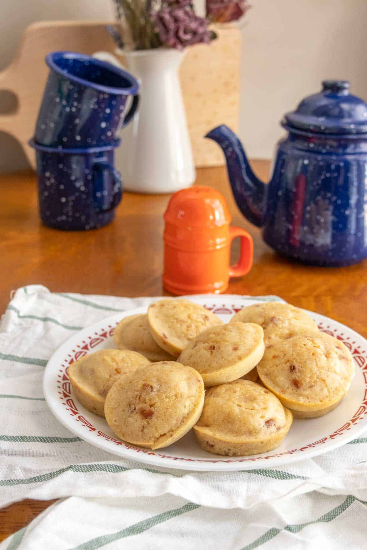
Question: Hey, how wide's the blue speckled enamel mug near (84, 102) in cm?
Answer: 10.1 centimeters

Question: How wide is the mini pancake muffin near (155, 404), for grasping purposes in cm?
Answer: 6.4 centimeters

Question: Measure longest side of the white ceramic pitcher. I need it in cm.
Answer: 15.0 centimeters

